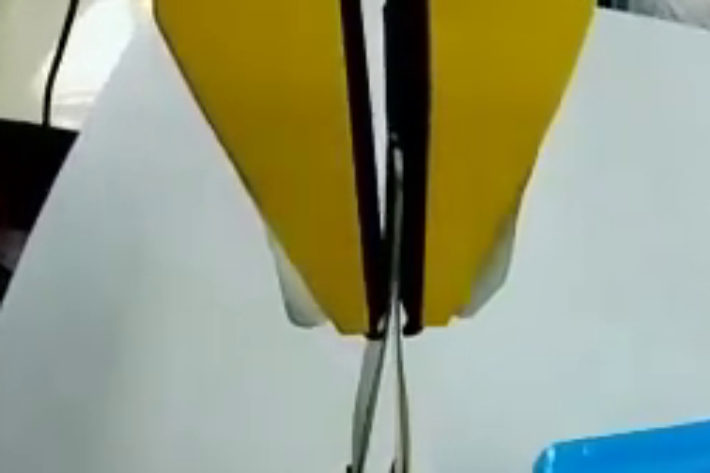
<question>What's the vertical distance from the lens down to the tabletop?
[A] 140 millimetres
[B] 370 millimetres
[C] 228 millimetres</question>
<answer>C</answer>
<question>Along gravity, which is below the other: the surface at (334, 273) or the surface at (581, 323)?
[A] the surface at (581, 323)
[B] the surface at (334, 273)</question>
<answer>A</answer>
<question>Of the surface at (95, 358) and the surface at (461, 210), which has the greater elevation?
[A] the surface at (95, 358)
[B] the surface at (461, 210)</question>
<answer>B</answer>
